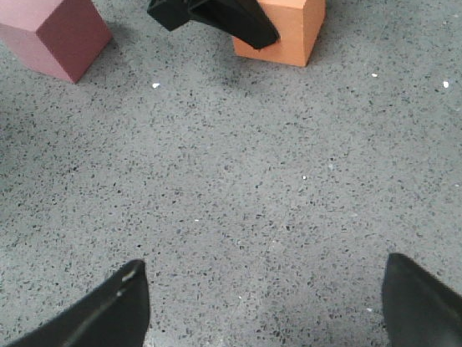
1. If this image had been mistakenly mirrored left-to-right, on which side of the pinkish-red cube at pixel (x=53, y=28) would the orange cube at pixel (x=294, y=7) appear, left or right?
Left
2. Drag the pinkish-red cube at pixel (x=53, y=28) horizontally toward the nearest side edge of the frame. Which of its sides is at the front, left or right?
Left
